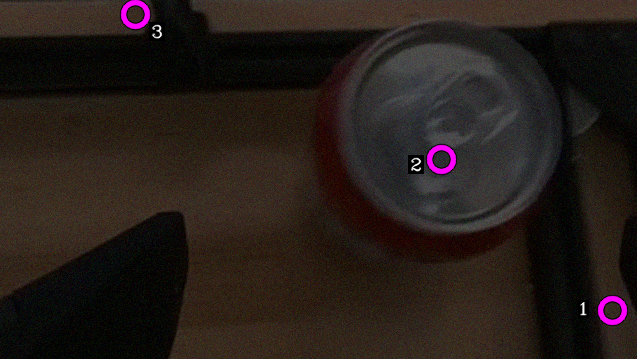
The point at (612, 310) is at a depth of 26.3 cm.
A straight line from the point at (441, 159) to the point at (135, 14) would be 15.1 cm long.
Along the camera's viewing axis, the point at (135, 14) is 27.9 cm out.
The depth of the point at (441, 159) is 21.6 cm.
